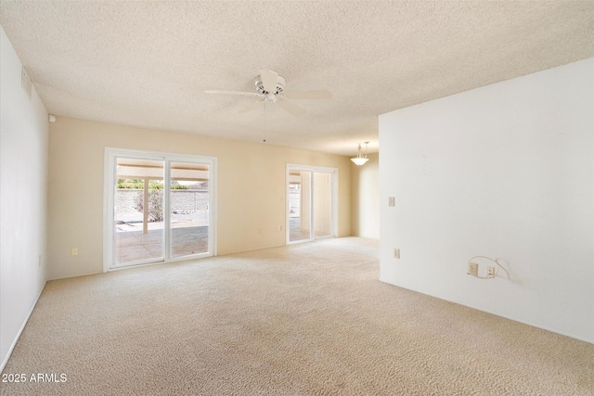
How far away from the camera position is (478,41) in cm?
202

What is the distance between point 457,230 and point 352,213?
16.3 feet

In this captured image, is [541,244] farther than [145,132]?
No

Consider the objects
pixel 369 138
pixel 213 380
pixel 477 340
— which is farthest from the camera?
pixel 369 138

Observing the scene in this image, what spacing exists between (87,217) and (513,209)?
5.77m

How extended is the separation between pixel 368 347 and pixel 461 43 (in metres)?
2.58

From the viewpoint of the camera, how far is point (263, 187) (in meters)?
6.11

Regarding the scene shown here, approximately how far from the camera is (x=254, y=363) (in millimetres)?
1943

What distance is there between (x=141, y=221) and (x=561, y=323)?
5.76 metres

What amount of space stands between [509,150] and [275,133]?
361 cm

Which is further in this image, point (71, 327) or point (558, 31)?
point (71, 327)

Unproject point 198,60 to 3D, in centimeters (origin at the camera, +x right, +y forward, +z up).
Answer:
(-88, 230, 123)

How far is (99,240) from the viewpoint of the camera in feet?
13.8

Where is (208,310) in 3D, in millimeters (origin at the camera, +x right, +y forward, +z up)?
(-983, 2852, -1245)

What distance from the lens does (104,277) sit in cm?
396

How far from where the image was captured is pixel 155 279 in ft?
12.7

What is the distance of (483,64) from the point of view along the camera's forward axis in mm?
2373

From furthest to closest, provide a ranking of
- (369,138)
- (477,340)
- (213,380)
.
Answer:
1. (369,138)
2. (477,340)
3. (213,380)

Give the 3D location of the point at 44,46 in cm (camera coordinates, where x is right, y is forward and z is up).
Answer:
(-205, 209, 123)

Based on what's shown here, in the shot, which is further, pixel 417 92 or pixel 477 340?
pixel 417 92

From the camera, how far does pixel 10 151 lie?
6.81 ft

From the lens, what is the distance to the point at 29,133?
2695 millimetres

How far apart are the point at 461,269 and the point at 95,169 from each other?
5487mm
